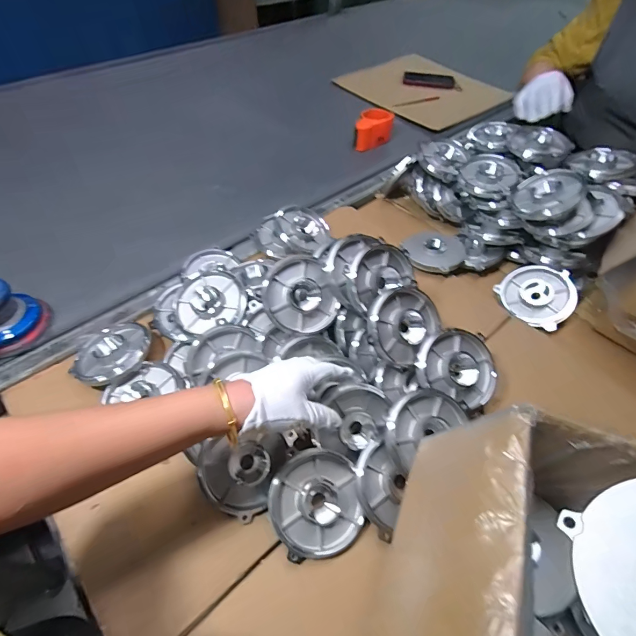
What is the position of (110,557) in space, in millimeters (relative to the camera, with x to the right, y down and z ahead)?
(-231, 268, 421)

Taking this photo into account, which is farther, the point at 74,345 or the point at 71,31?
the point at 71,31

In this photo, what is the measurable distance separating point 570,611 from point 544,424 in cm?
22.2

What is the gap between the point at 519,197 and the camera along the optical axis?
701mm

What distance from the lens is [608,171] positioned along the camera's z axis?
69.7 cm

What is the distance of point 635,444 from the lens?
303 millimetres

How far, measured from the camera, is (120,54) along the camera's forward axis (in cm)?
116.9

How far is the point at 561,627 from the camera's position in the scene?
37.1 centimetres

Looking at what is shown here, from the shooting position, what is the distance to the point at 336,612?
1.279ft

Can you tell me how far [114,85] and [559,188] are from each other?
1403mm

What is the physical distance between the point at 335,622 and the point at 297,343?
0.31 metres

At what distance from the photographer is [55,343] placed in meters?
0.59

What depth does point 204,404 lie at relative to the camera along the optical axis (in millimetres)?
327

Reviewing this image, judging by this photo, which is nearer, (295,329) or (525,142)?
(295,329)

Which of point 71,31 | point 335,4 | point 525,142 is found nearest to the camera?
point 525,142

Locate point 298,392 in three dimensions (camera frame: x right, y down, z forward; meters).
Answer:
(-0.018, 0.070, 0.353)

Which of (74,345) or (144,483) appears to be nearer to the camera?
(144,483)

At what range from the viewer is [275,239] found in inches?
29.14

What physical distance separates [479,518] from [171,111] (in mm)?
1694

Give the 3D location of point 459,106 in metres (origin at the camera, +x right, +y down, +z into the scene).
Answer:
(0.467, -0.700, 1.250)

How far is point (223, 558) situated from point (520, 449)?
1.115 ft

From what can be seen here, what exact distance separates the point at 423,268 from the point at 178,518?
54.3cm

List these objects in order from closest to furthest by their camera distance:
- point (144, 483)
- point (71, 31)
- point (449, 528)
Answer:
1. point (449, 528)
2. point (144, 483)
3. point (71, 31)
